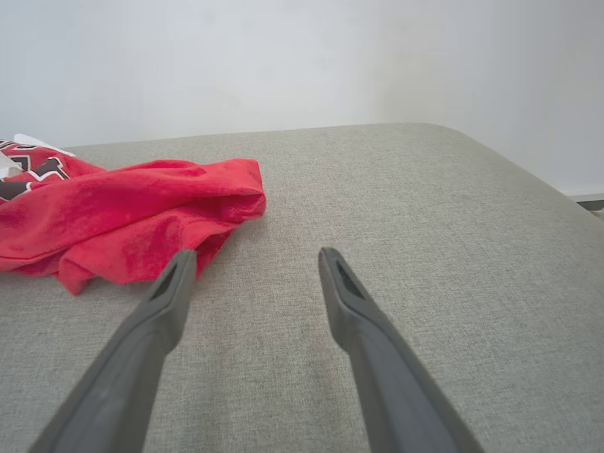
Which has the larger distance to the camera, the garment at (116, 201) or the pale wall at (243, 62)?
the pale wall
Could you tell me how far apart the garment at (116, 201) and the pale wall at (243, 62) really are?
480 mm
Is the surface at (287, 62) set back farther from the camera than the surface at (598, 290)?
yes
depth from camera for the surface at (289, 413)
139 mm
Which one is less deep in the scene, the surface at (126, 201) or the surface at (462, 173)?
the surface at (126, 201)
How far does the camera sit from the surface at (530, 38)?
629 mm
